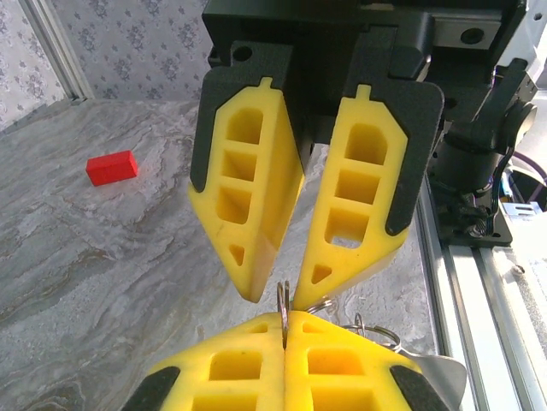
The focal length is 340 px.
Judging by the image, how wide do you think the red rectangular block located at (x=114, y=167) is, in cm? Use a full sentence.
The red rectangular block located at (x=114, y=167) is approximately 3.8 cm in width.
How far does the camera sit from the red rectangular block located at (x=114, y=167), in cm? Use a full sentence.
The red rectangular block located at (x=114, y=167) is at a depth of 46.3 cm.
